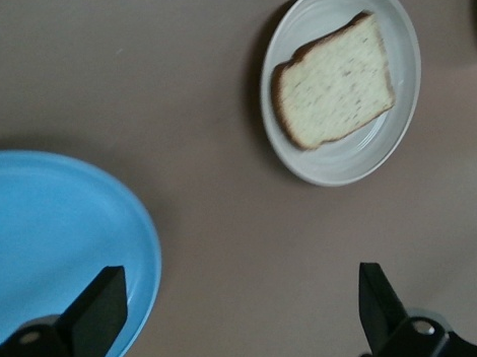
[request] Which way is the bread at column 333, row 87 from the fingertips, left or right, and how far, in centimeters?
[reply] right 7.1 centimeters
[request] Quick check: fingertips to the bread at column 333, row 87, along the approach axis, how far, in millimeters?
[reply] 221 millimeters
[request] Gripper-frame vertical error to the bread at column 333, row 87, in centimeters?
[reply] up 7.7 centimeters
